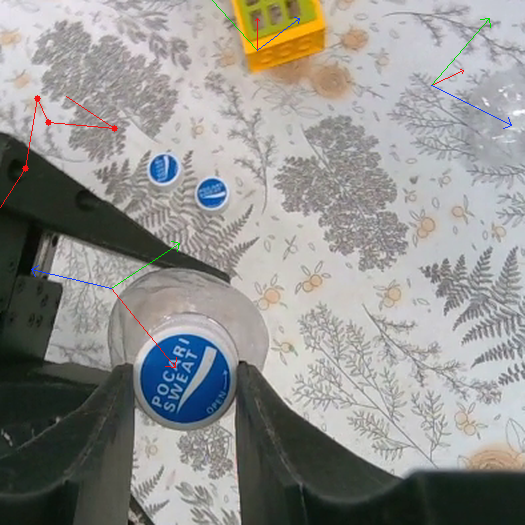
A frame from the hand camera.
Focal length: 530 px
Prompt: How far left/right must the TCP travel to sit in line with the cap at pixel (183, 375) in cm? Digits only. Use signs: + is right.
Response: -0.1

